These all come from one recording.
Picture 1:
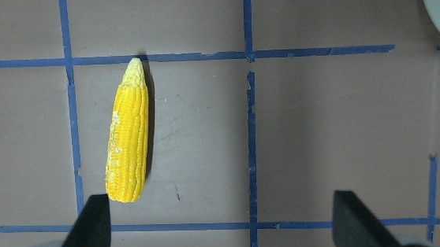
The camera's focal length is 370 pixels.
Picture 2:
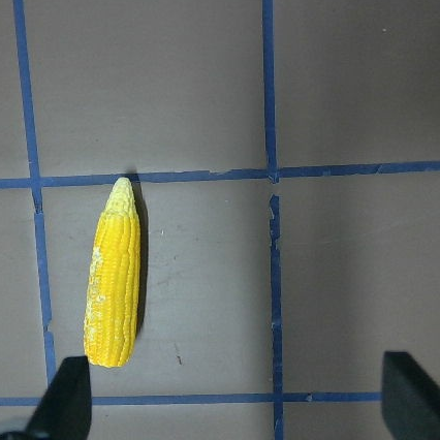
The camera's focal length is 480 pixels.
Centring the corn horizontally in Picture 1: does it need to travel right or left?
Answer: Right
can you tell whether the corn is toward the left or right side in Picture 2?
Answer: Left
